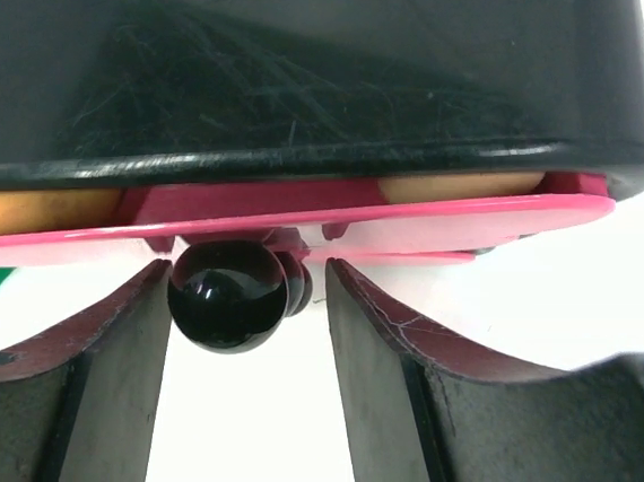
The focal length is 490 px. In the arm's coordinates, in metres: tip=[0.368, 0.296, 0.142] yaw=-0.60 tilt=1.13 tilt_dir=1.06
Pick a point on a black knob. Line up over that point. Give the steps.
Black knob: at (227, 299)
Where the gripper would land: (246, 267)
Gap right in the picture: about 0.002 m
Gap up in the picture: about -0.011 m
Picture right, in the arm's axes = (cos(yaw), sin(yaw)) = (cos(-0.60), sin(-0.60)) = (0.825, -0.565)
Picture up, in the arm's axes = (-sin(yaw), cos(yaw)) = (0.565, 0.825)
Move = gap right * picture right + gap up * picture up = 0.002 * (0.825, -0.565) + (-0.011) * (0.565, 0.825) = (-0.005, -0.010) m
Target = tip + move = (0.368, 0.296) + (-0.005, -0.010) = (0.363, 0.286) m
Length of the move = sqrt((-0.005)^2 + (-0.010)^2) = 0.011 m
Lined up to begin with (within 0.02 m)? 0.011 < 0.02, so yes
